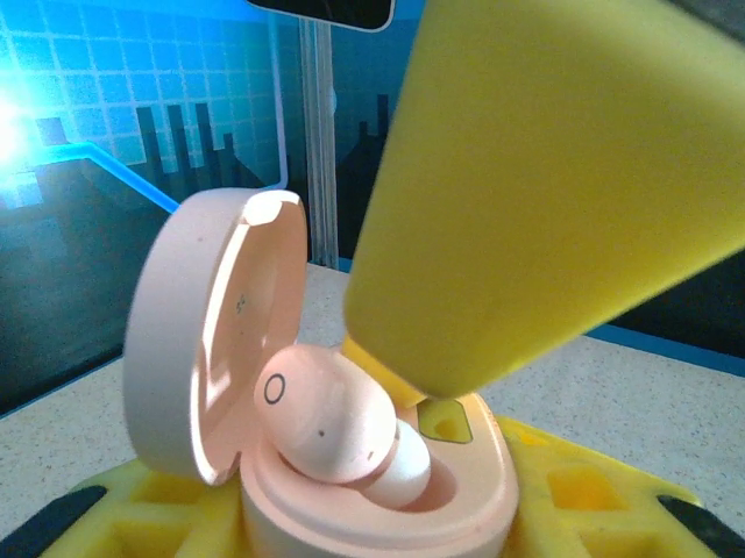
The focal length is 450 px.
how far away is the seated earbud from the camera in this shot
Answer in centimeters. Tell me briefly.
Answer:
About 6.0 cm.
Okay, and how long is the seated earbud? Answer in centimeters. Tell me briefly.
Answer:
around 2.9 cm
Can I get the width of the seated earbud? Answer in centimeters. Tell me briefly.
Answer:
My estimate is 1.6 cm.
